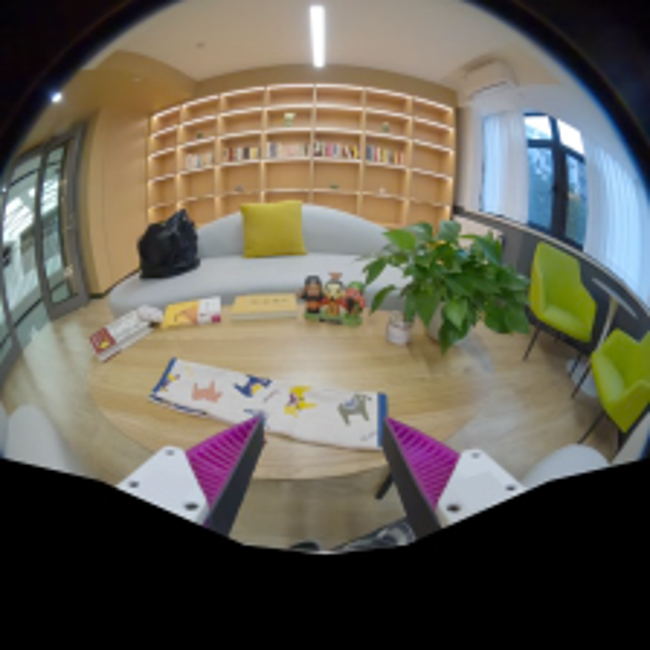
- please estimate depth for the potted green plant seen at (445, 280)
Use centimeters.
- 49.4 cm.
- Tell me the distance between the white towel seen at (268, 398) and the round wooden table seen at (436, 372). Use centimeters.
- 40.0 cm.
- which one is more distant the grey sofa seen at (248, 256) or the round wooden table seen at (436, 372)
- The grey sofa.
